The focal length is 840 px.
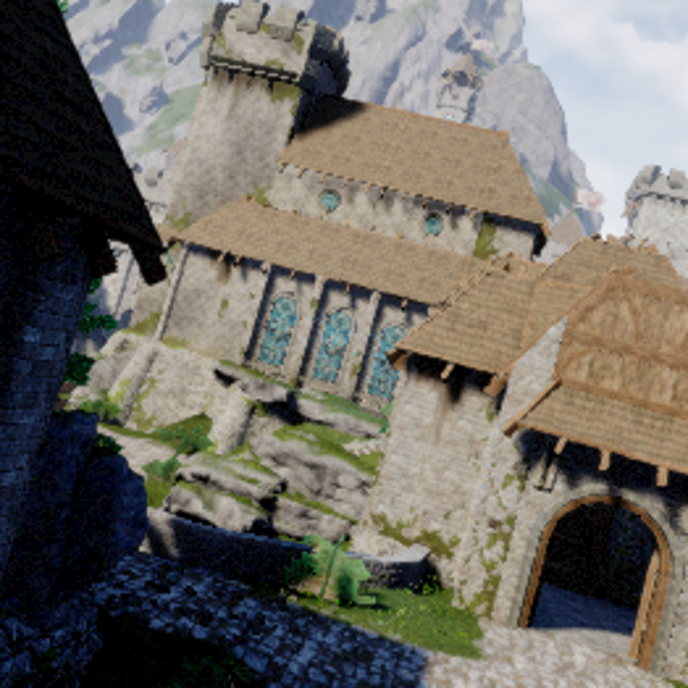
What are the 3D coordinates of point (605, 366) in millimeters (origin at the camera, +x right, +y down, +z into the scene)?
(6522, 487, 21464)

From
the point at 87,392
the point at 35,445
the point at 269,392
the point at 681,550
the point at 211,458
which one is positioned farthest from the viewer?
the point at 87,392

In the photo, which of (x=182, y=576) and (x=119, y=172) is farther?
(x=182, y=576)

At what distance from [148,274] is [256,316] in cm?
3299

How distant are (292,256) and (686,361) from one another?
26.2 meters

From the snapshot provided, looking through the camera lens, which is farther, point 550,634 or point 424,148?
point 424,148

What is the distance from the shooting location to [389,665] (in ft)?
53.1

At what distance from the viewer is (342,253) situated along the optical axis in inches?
1750

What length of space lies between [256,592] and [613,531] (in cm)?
1735

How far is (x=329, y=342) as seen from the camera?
143 feet

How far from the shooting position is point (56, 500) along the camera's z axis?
12254 millimetres

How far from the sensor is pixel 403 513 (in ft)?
81.8

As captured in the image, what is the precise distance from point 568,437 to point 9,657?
1387 cm

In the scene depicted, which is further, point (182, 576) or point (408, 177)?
point (408, 177)

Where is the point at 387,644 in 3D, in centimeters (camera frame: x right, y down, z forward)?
(82, 588, 1726)

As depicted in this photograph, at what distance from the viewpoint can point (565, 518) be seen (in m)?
30.9

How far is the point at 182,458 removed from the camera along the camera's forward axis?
37.4 meters

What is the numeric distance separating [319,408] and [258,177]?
1598cm

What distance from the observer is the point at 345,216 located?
47136 millimetres

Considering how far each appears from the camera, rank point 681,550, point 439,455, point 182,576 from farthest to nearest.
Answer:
point 439,455 > point 681,550 > point 182,576

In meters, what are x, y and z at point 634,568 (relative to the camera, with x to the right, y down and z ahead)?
(9.40, 7.20, 28.48)

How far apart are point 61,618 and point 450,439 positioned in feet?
47.6

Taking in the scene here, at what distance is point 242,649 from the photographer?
15.3 meters
